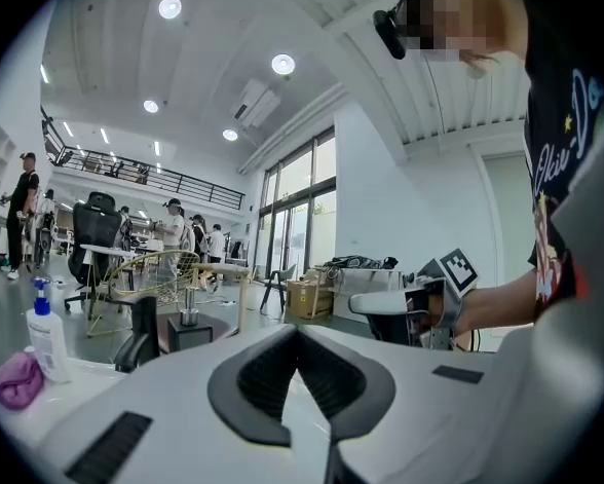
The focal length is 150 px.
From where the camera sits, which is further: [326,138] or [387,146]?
[326,138]

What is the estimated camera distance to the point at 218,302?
225.7 cm

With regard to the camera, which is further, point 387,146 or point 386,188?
point 386,188

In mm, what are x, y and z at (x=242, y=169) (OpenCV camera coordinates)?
(-2438, -3059, 5838)

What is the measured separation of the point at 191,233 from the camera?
6.963 ft

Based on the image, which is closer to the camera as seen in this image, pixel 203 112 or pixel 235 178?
pixel 203 112

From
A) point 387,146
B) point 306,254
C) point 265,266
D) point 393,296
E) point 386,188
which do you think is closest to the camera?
point 393,296

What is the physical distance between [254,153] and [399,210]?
5.24 m

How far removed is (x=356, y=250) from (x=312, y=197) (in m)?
1.90

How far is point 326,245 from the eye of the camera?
10.668 ft

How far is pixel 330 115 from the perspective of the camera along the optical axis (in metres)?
3.32

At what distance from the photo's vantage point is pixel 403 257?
1891mm

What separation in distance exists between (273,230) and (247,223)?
1478mm

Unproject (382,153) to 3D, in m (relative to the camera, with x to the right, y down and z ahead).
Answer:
(1.370, -1.491, 2.256)

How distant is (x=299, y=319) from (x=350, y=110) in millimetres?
4304

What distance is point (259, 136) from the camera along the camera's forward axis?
481.7 cm

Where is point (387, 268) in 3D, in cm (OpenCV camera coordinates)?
(92.3, 28.5, 153.6)

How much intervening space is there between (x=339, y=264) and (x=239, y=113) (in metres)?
4.54

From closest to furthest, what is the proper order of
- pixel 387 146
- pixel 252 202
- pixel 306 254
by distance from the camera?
pixel 387 146, pixel 306 254, pixel 252 202

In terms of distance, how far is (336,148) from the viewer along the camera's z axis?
3.02 meters

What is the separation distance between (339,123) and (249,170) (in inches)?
166.85

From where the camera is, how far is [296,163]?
451.7 cm

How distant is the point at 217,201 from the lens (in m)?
5.39
